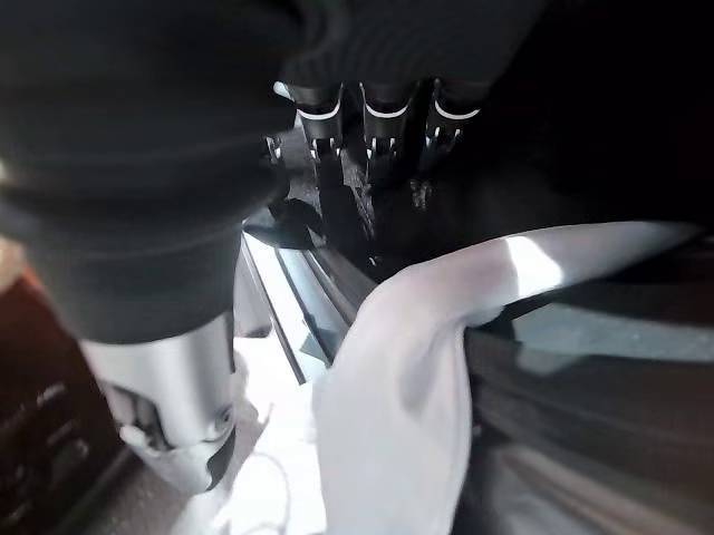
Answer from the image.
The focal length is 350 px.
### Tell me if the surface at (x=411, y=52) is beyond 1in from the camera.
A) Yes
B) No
A) Yes

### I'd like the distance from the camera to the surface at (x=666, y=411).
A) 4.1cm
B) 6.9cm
B) 6.9cm

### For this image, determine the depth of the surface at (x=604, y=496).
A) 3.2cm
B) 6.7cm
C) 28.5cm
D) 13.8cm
B) 6.7cm

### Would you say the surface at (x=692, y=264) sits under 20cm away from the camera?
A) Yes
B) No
A) Yes

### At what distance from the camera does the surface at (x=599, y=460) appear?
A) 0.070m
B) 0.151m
A) 0.070m

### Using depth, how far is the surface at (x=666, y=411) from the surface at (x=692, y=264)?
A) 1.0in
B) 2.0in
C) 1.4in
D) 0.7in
B) 2.0in

